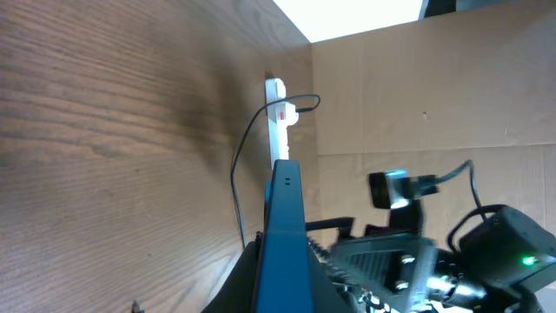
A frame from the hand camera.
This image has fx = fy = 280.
Q1. What's the distance from my viewpoint to point column 433, row 12? Reply in plain English.
A1. It's about 33.4 inches away.

Q2. I'd like the distance from the camera to point column 89, row 86. Reply in plain English.
A2. 10.2 inches from the camera.

Q3. How far is point column 281, row 17 from where the picture was taken? Reply in plain English.
A3. About 29.8 inches.

Q4. What distance separates point column 144, row 58 from the camera? Reply in plain English.
A4. Roughly 12.6 inches.

Q5. Along the camera's depth axis, how much farther is point column 400, row 212 than point column 299, row 232? Reply in plain English.
A5. 8.7 inches behind.

Q6. How much is the distance from point column 299, row 232 to point column 433, row 12? Reply in plain English.
A6. The distance is about 39.5 inches.

Q7. What's the distance from my viewpoint to point column 39, row 18? Reply in plain English.
A7. The depth is 8.8 inches.

Q8. Give the 3D distance separating point column 281, row 17 and point column 39, row 18. Reply in plain English.
A8. It's about 24.8 inches.

